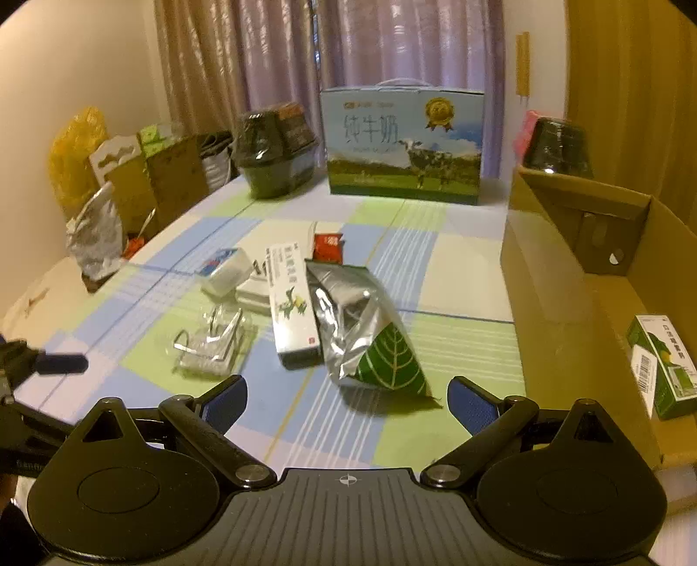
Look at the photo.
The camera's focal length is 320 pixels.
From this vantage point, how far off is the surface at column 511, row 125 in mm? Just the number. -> 980
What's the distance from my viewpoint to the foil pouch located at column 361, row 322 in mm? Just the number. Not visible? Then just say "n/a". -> 269
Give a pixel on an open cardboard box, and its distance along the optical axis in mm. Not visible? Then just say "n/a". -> column 566, row 305, 171 mm
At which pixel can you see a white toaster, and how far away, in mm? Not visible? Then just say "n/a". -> n/a
